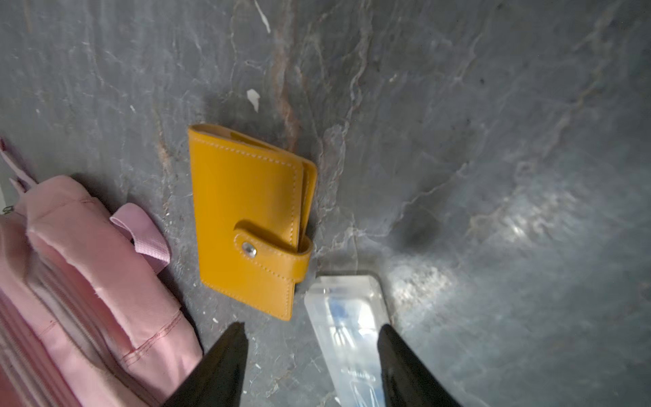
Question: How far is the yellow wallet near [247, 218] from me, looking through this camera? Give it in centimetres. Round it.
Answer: About 12 centimetres.

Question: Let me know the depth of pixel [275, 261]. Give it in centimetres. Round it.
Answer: 12 centimetres from the camera.

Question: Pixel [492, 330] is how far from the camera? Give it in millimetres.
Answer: Somewhere near 105 millimetres.

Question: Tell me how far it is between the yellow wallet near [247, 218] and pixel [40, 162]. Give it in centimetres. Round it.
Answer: Estimated: 35 centimetres.

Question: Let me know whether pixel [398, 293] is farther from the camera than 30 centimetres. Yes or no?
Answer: no

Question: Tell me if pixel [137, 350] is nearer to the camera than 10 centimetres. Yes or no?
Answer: no

